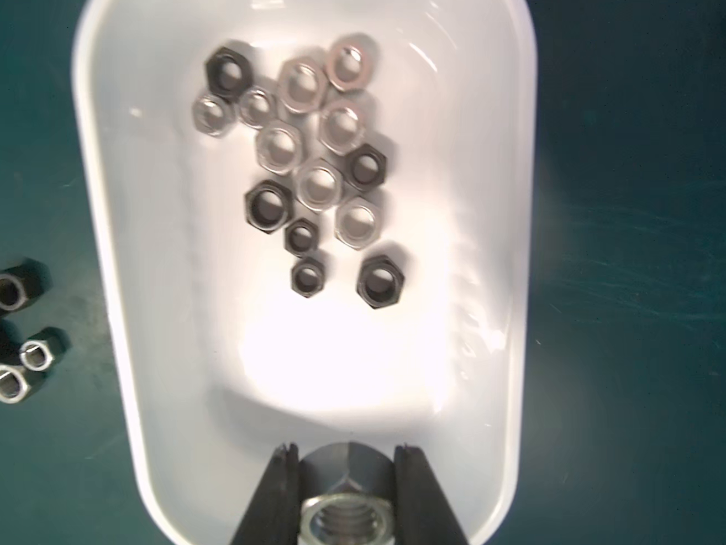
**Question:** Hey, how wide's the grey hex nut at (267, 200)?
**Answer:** Around 1.0 inches, I'd say.

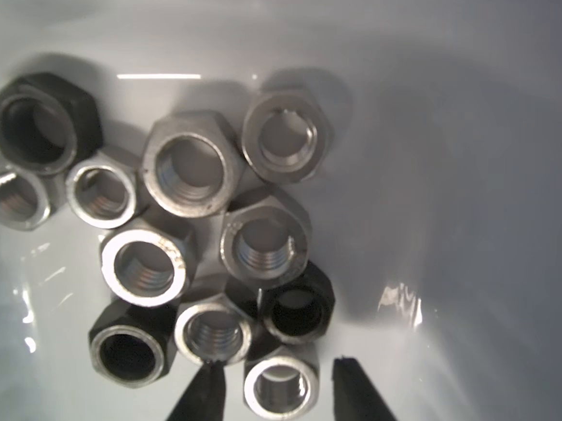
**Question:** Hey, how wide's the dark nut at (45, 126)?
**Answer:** Around 0.9 inches, I'd say.

